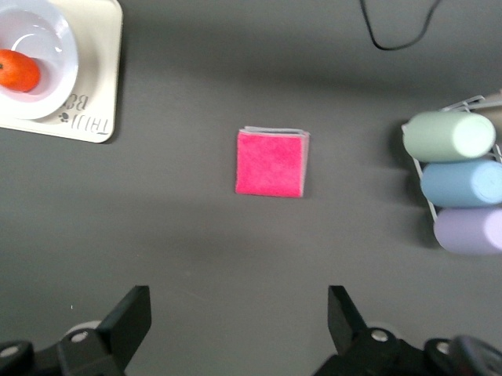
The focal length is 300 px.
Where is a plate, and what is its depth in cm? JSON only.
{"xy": [35, 30], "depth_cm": 57.4}
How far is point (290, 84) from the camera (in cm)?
53.1
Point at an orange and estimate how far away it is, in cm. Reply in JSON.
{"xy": [20, 72], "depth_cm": 53.8}
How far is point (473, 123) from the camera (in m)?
0.362
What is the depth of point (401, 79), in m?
0.509
